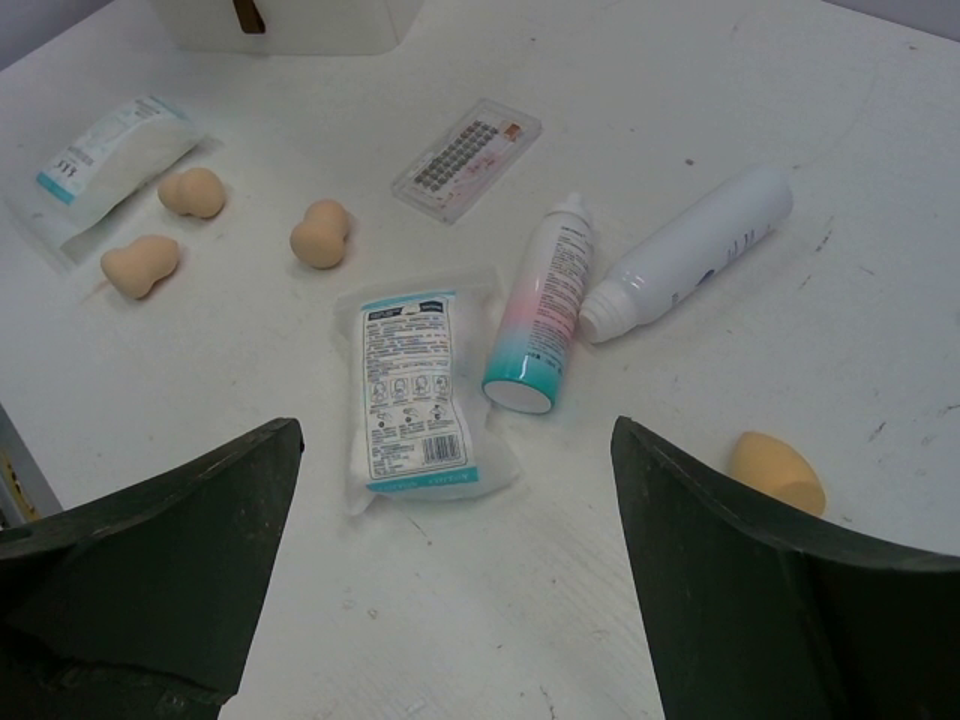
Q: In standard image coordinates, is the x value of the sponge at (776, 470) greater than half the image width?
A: Yes
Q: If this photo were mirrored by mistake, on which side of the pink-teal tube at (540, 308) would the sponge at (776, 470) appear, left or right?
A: Left
